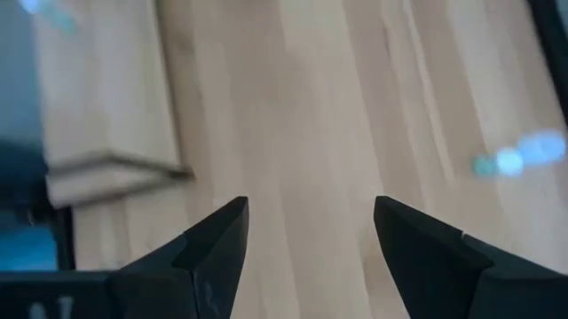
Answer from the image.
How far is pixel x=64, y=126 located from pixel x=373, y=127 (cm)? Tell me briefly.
That's roughly 44.8 cm.

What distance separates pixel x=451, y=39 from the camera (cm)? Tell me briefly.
I'd estimate 40.3 cm.

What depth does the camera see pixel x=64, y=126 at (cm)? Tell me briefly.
Roughly 41.6 cm from the viewpoint.

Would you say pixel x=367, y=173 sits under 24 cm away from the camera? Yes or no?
No

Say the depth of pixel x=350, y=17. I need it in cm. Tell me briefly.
Around 42.7 cm.

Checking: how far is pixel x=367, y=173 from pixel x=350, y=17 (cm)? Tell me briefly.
~23.5 cm

